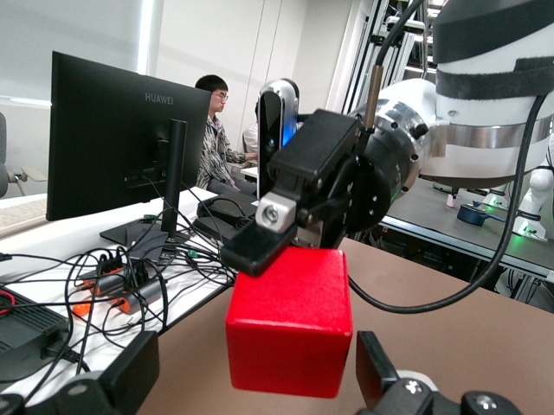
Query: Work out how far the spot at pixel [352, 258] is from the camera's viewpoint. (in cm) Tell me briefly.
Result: Roughly 112.9 centimeters from the viewpoint.
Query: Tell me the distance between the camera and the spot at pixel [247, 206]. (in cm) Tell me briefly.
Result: About 119.0 centimeters.
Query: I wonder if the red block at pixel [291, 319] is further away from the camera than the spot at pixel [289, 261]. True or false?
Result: false
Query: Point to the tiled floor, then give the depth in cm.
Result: I don't see the tiled floor anywhere in the frame.
